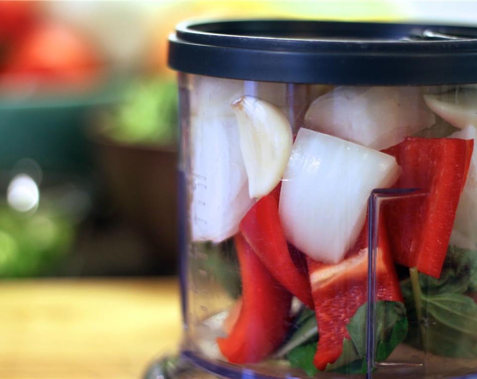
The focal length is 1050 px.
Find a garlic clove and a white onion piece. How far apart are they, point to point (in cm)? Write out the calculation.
Garlic clove: pixel (262, 142), depth ≈ 32.6 cm
White onion piece: pixel (330, 193), depth ≈ 32.2 cm
Difference across the image ≈ 2.6 cm
Depth difference = 32.6 - 32.2 = 0.4 cm
Total distance = sqrt(difference across the image^2 + depth difference^2) = sqrt(2.6^2 + 0.4^2) = 2.6 cm
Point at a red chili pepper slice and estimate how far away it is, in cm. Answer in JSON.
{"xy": [347, 293], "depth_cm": 33.1}
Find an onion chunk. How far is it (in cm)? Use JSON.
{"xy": [216, 160], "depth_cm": 34.3}
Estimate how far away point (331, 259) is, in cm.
32.6
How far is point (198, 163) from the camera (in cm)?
35.6
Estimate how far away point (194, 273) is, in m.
0.373
